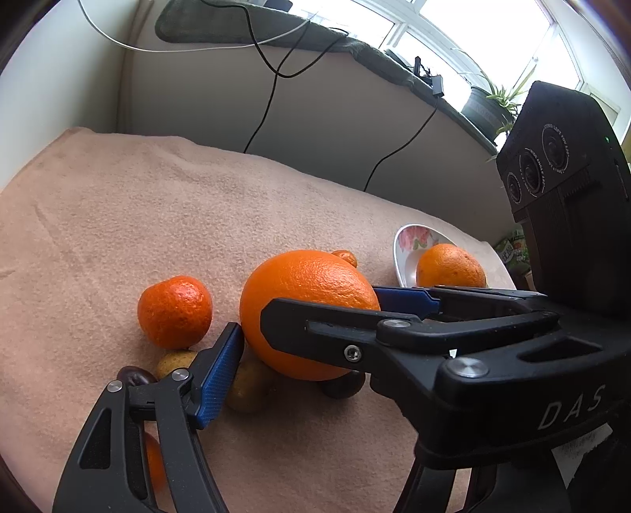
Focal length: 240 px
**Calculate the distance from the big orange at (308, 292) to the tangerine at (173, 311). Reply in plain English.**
About 6.0 centimetres apart.

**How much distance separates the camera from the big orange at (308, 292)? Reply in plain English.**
Close to 9.4 centimetres.

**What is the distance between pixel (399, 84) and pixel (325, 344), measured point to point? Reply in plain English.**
About 42.3 centimetres.

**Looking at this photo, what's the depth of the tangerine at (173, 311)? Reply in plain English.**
Its depth is about 9.3 centimetres.

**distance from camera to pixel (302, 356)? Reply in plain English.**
Looks like 7.2 centimetres.

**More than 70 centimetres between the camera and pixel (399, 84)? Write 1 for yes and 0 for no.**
0

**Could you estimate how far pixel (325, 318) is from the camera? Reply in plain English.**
It's roughly 7.2 centimetres from the lens.

